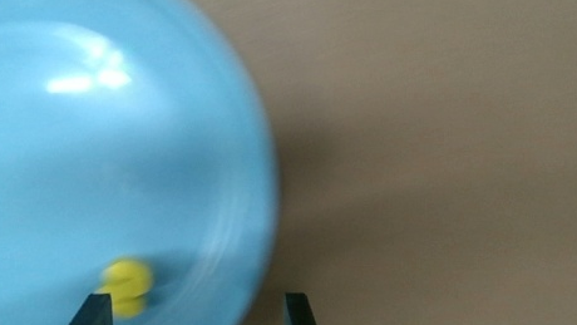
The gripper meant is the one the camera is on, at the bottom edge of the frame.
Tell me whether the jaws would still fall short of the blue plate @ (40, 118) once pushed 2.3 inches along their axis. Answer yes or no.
No.

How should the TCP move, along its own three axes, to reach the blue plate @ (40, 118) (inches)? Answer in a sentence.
In the tool frame, the offset from the fingertips to the blue plate @ (40, 118) is 2.7 inches to the left, 2.6 inches up and 1.7 inches forward.

